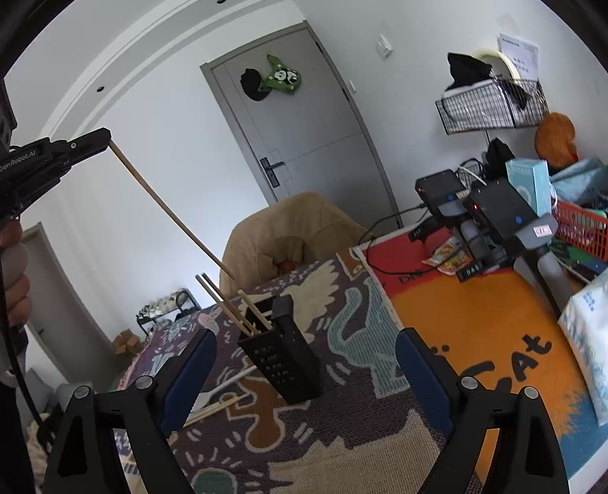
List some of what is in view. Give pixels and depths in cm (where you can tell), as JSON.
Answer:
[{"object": "black slotted utensil holder", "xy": [285, 357], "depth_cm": 24.7}, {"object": "white spoon", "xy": [229, 384], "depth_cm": 35.0}, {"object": "patterned cloth", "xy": [342, 430], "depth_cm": 21.1}, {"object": "tan chair", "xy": [293, 229], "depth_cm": 81.2}, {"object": "orange mat", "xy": [482, 329], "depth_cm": 24.3}, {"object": "red basket", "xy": [583, 229]}]

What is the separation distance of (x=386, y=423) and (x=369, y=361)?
0.097m

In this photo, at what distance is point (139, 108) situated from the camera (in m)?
1.500

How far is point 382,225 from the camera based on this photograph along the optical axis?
1.897 m

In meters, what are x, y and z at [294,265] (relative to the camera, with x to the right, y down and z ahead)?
(-0.031, 0.062, 0.828)

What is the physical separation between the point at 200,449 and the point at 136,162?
2.165 meters

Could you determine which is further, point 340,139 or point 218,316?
point 340,139

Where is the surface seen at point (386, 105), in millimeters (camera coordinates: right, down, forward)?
(428, -751, 1094)

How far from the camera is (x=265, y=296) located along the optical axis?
1.972 ft

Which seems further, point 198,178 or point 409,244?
point 198,178

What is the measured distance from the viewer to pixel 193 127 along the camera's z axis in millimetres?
1606

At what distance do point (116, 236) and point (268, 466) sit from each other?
2.463 metres

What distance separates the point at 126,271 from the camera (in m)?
2.003

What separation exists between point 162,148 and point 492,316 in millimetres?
2159

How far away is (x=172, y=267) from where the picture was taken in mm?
1996

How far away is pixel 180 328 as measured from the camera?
654 millimetres

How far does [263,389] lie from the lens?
31.8cm

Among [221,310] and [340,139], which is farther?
[340,139]
